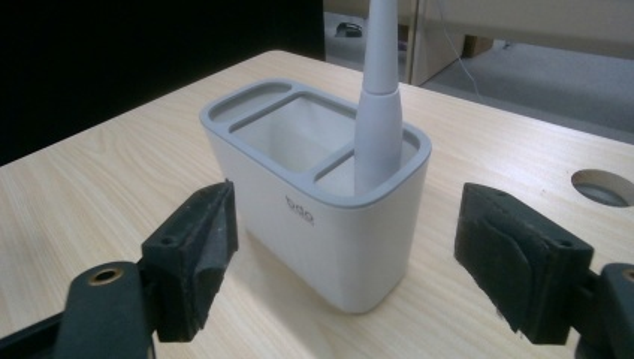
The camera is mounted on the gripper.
Input: Along the viewing direction, how far away is pixel (x=399, y=138)? Roughly is fine. Tell me briefly.
Output: About 16 centimeters.
Input: Tell me the distance between the camera and the white compartmented holder @ (x=317, y=198). Roughly is fine. Tell me briefly.
Output: 15 centimeters or so.
Input: Can you tell how far pixel (x=108, y=238) is from the camera? Roughly is fine. Tell me briefly.
Output: Close to 29 centimeters.
Input: which is nearer, pixel (x=589, y=120) or pixel (x=111, y=180)
Answer in a sentence.
Output: That would be pixel (x=111, y=180).
Input: I wonder if pixel (x=612, y=96) is further away from the camera than pixel (x=320, y=343). Reply YES or NO.
Output: YES.
Input: At what distance from the camera does pixel (x=59, y=174) appear? Roughly is fine. Tell me briefly.
Output: Approximately 38 centimeters.
